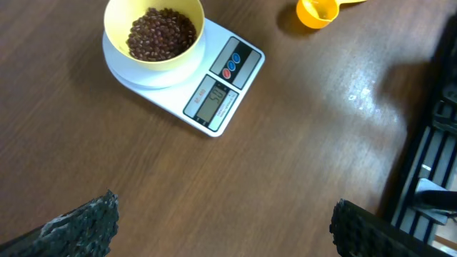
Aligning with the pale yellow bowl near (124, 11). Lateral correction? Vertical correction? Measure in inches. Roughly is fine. 5 to the left, then 3 up
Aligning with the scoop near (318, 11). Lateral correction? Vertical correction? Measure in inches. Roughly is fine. 6 to the right, then 3 up
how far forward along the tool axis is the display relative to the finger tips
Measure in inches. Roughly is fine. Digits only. 10
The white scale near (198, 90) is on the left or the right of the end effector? left
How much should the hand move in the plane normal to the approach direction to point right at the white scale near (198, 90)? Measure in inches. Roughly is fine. 2 to the left, then 1 down
